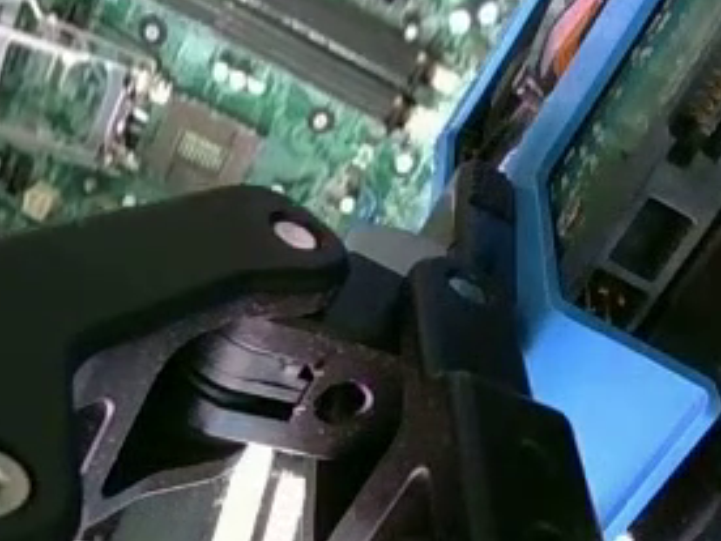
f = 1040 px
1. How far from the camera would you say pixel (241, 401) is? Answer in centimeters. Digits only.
10.9
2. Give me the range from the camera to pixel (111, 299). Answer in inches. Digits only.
3.6
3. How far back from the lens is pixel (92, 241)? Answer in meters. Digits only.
0.098
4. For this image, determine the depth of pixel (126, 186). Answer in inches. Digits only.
18.4
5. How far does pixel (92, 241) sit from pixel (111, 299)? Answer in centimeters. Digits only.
0.9
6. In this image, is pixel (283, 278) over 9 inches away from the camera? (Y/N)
N
